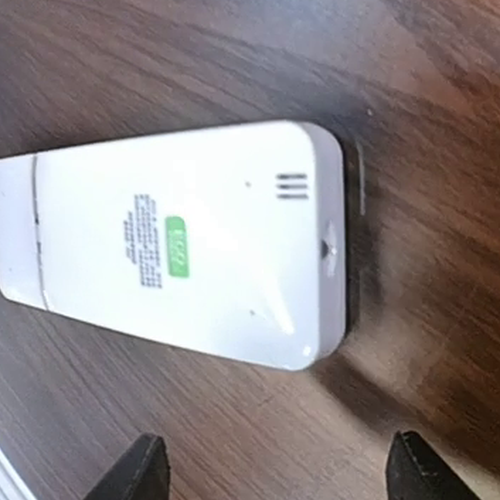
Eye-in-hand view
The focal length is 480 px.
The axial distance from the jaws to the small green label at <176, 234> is 40 millimeters.
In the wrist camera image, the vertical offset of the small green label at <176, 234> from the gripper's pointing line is 34 millimeters up.
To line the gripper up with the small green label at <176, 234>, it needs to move 25 millimeters left.
